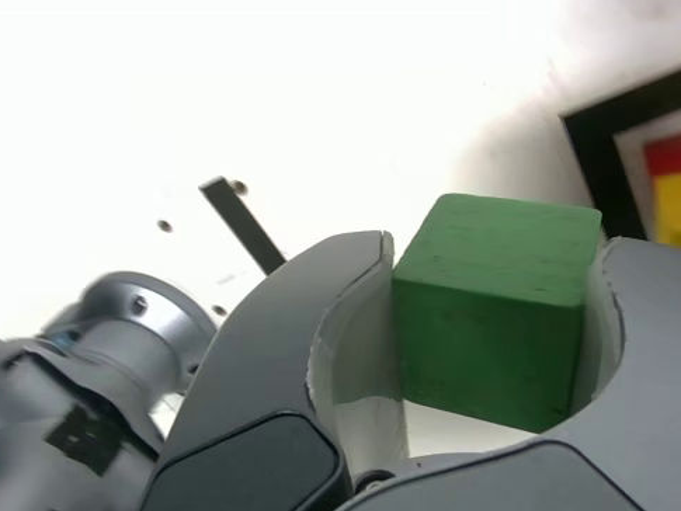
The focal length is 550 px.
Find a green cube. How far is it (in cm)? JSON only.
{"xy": [492, 273], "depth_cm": 11.0}
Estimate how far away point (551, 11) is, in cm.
21.4
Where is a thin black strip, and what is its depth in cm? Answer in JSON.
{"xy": [218, 190], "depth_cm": 30.4}
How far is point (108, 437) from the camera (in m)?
0.320
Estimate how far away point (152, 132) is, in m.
0.291
